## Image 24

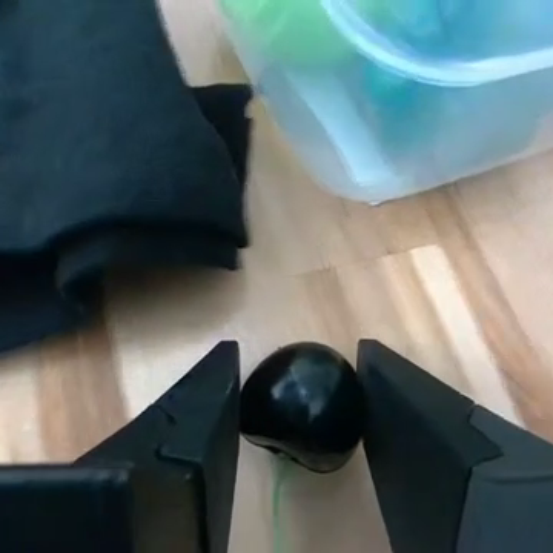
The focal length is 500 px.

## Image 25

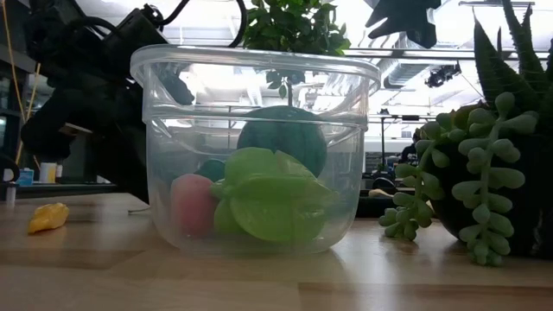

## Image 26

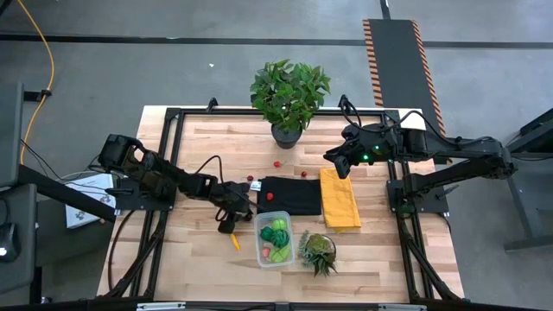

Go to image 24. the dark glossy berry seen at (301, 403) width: 2.3 centimeters.
